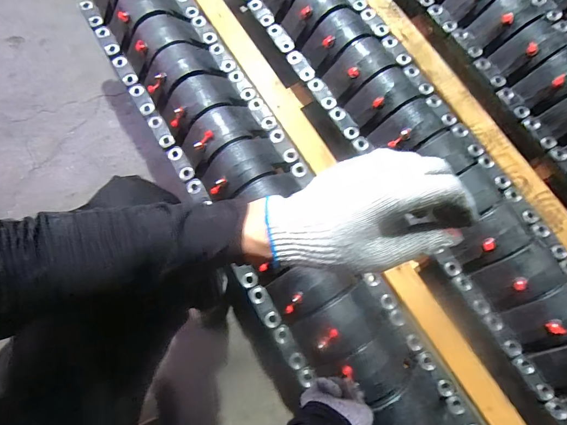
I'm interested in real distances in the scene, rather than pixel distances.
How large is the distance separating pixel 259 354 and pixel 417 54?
0.792 meters

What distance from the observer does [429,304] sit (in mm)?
723

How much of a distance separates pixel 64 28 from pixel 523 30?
1197mm

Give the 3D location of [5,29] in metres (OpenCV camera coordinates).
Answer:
(-0.866, -0.568, 1.008)

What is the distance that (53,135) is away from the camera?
0.894 m

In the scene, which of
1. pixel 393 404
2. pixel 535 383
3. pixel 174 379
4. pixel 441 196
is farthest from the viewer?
pixel 174 379

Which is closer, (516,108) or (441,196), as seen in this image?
(441,196)

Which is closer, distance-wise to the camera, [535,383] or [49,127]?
[535,383]

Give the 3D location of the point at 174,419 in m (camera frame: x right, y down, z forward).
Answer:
(-0.230, 0.435, 0.709)

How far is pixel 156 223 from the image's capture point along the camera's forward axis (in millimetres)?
275

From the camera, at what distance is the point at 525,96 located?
780 mm

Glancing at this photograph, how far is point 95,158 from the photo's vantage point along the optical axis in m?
0.887

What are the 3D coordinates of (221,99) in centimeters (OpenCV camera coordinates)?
(-12.9, -22.9, 69.4)

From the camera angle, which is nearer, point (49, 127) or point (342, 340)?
point (342, 340)

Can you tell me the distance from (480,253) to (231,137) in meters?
0.516

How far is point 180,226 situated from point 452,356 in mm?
648

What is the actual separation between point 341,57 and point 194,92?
1.024ft

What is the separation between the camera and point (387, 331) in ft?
2.073

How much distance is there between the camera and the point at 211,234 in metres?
0.267

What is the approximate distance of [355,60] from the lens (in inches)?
28.32

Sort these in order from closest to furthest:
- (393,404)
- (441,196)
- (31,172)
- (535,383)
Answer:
(441,196)
(393,404)
(535,383)
(31,172)

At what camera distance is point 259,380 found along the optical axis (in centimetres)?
76.2

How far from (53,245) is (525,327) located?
75.2cm
